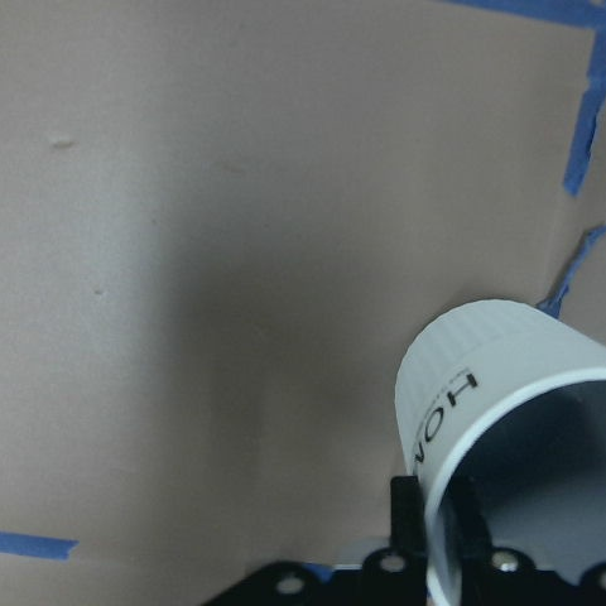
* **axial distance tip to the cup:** 4.3 centimeters
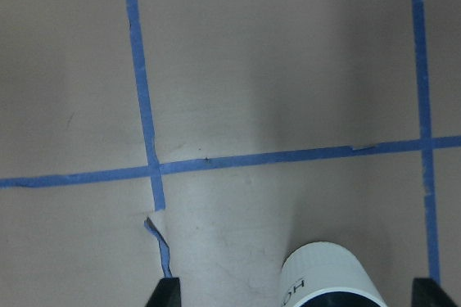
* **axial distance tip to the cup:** 9.5 centimeters
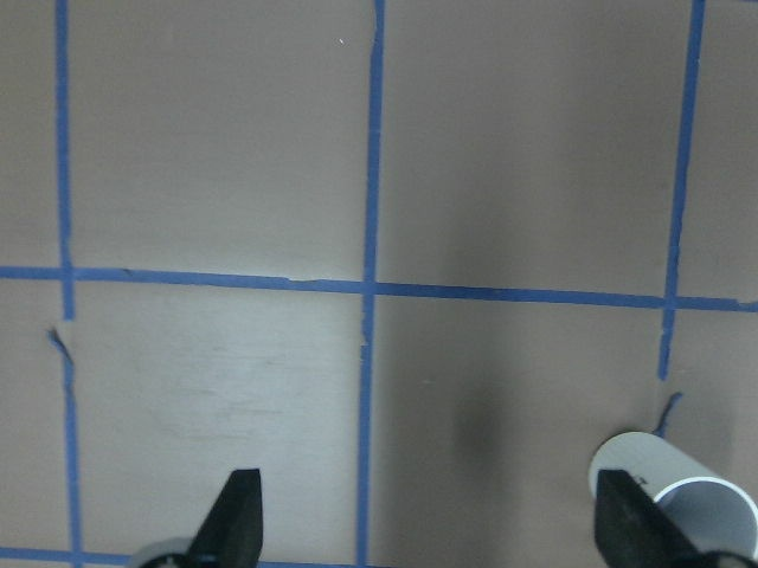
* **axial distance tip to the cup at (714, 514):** 24.7 centimeters
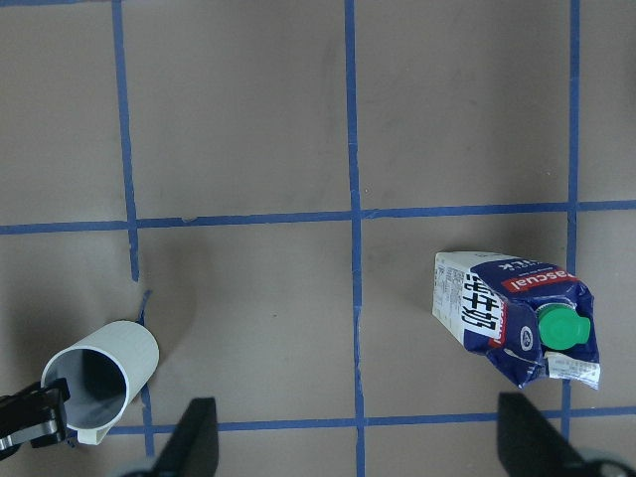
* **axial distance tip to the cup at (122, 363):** 26.6 centimeters
